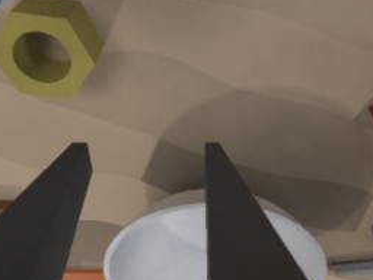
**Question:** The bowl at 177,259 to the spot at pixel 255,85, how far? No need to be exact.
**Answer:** About 14 cm.

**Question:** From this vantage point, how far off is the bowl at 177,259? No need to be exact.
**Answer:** About 27 cm.

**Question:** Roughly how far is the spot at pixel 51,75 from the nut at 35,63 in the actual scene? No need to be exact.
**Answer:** About 1 cm.

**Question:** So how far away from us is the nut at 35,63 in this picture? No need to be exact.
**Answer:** About 17 cm.

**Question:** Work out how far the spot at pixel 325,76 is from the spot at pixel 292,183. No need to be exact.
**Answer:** About 7 cm.

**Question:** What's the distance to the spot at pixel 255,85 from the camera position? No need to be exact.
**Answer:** About 19 cm.

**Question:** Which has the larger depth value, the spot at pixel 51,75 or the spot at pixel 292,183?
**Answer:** The spot at pixel 292,183.

